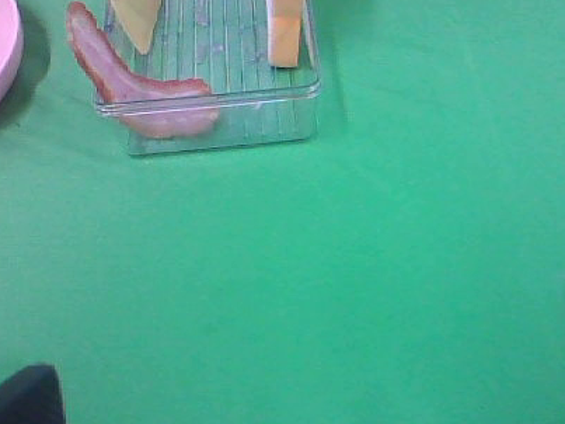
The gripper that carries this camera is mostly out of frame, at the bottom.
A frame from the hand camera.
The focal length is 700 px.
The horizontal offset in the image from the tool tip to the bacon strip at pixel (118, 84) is 10.8 centimetres to the left.
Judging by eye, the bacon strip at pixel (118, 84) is 42.3 centimetres from the camera.
